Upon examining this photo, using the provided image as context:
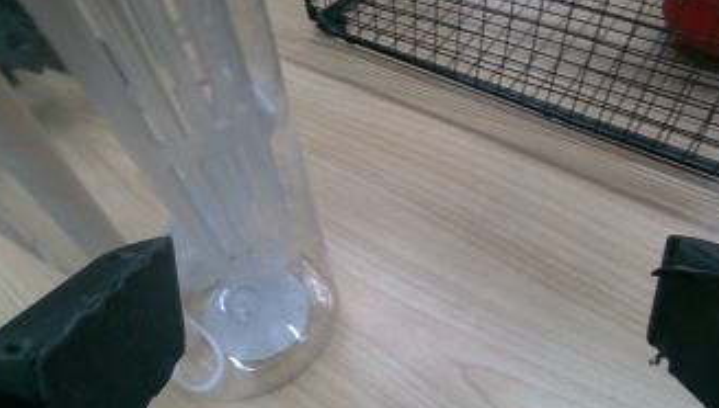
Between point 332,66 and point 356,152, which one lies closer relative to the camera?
point 356,152

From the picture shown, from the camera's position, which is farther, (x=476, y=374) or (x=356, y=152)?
(x=356, y=152)

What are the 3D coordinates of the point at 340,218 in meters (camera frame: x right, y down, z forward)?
(-0.008, 0.007, 0.214)

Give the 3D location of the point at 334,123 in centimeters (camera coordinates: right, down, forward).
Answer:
(-1.3, -4.2, 25.6)

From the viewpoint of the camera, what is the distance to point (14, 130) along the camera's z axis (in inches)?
3.82

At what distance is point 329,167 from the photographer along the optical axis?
0.235 m

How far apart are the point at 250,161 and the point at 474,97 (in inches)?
6.41

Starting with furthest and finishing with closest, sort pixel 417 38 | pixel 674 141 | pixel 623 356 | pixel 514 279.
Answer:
pixel 417 38, pixel 674 141, pixel 514 279, pixel 623 356

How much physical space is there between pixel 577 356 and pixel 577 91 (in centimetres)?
14.8

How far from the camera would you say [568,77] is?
25.5 cm

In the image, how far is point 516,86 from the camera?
0.846 ft

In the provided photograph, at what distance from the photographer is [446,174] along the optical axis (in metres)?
0.224

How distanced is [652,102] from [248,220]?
0.212 m

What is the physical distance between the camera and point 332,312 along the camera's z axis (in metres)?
0.184

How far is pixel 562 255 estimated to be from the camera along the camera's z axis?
0.189 metres

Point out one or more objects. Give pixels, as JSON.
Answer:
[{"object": "wire basket", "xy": [522, 80]}]

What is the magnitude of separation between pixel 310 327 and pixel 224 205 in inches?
2.59

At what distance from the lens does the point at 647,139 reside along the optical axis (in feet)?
0.707
